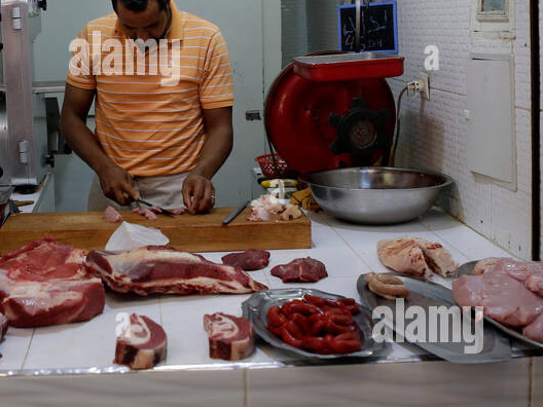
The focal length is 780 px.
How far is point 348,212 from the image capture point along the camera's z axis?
3.76m

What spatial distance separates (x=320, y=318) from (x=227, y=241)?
0.86 meters

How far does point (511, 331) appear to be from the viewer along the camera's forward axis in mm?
2747

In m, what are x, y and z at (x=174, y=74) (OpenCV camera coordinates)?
(-0.48, -0.64, 3.81)

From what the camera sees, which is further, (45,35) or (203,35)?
(45,35)

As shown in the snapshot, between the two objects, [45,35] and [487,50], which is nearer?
[487,50]

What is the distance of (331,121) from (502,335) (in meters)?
1.57

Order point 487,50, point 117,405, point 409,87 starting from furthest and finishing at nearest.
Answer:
1. point 409,87
2. point 487,50
3. point 117,405

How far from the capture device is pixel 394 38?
15.4 ft

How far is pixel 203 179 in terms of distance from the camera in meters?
3.61

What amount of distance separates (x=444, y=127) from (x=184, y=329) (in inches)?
77.2

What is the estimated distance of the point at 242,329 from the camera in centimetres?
259

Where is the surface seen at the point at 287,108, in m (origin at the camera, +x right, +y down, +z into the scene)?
(0.08, -0.48, 3.98)

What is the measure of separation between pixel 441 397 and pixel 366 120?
67.4 inches

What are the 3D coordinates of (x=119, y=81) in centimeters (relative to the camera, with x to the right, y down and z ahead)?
(-76, -61, 383)

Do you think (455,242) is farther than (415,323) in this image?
Yes

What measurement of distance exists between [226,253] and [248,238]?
0.12m

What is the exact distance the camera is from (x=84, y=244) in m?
3.25

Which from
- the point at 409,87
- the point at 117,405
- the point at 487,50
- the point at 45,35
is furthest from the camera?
the point at 45,35

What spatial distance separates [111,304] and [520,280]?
1455 millimetres

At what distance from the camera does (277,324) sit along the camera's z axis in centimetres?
264

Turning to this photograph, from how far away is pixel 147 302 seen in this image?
2.96 m

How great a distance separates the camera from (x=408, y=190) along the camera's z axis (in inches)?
146
